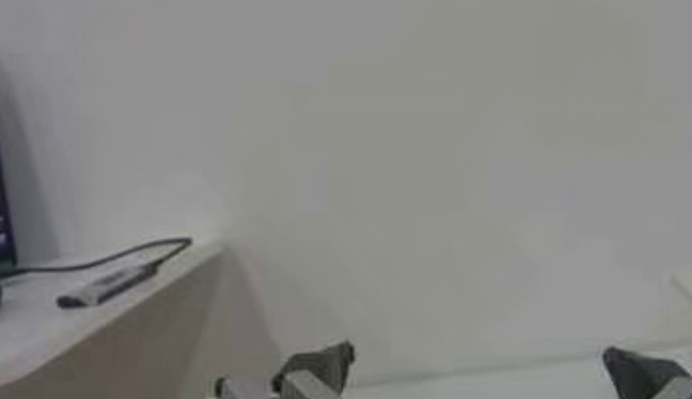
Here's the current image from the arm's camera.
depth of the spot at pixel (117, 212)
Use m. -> About 0.82 m.
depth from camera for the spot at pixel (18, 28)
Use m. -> About 0.81 m.
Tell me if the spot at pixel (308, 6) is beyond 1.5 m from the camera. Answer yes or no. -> No.
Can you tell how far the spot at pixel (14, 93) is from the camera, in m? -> About 0.82 m.
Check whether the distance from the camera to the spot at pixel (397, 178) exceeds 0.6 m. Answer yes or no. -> Yes.
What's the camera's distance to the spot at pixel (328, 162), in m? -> About 0.74 m.
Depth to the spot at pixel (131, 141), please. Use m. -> About 0.80 m.
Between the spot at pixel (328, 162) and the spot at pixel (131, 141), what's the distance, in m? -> About 0.23 m.
